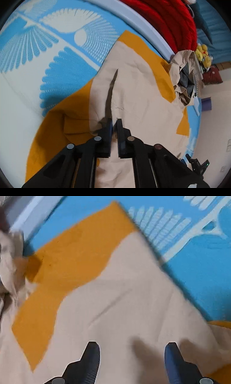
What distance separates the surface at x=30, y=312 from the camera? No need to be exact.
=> 25 centimeters
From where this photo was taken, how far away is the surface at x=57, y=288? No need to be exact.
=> 25 centimeters
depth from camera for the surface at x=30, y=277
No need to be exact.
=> 31 centimeters
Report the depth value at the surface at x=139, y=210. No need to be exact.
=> 26 centimeters
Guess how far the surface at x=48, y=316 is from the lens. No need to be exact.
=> 23 centimeters
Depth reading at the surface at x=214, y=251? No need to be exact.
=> 18 centimeters
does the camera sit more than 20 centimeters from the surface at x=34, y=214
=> yes
